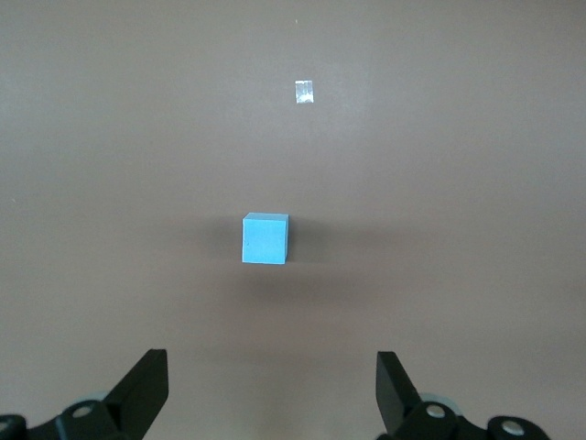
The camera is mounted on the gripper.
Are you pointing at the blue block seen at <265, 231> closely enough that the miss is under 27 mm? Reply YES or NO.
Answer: NO
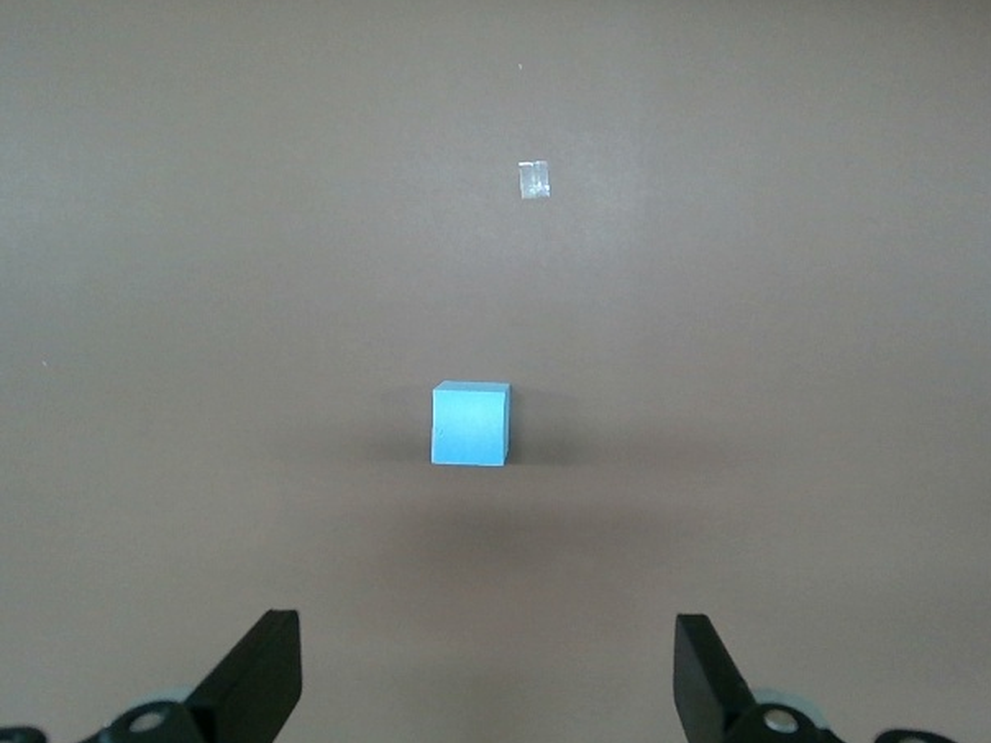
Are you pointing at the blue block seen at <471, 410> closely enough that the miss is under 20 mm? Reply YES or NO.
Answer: NO
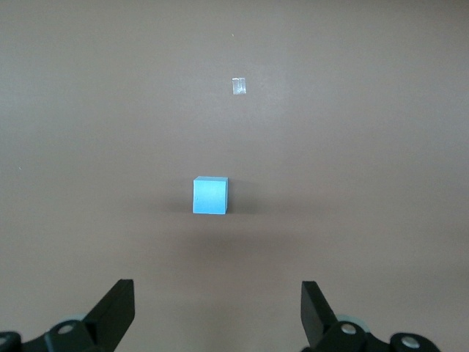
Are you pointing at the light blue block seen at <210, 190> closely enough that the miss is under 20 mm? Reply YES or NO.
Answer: NO
